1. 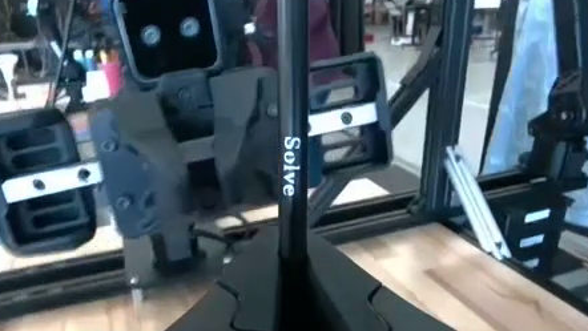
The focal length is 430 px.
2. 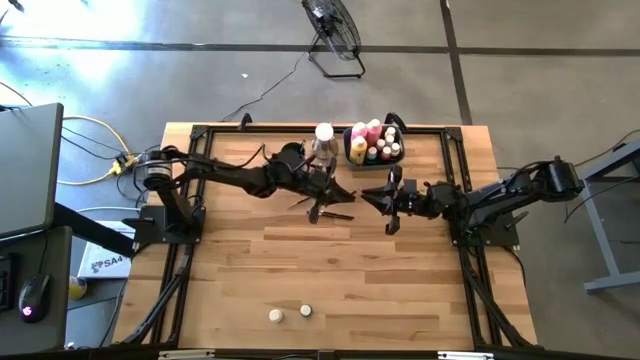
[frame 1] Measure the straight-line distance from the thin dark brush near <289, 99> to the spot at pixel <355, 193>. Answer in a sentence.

Taking depth into account, the thin dark brush near <289, 99> and the spot at pixel <355, 193> are 61.3 centimeters apart.

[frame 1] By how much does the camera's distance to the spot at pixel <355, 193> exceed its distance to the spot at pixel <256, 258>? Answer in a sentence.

The camera's distance to the spot at pixel <355, 193> is greater than its distance to the spot at pixel <256, 258> by 60.1 centimeters.

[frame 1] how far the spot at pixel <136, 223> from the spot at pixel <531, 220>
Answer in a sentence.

A straight line from the spot at pixel <136, 223> to the spot at pixel <531, 220> would be 65.7 centimeters long.

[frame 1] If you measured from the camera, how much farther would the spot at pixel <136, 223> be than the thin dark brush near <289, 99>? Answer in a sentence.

The additional distance from the camera to the spot at pixel <136, 223>, beyond the thin dark brush near <289, 99>, is 8.6 centimeters.

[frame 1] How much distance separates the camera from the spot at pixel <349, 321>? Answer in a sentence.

The spot at pixel <349, 321> is at a depth of 6.4 centimeters.

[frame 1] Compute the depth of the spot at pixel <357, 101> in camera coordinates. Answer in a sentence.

The depth of the spot at pixel <357, 101> is 20.8 centimeters.

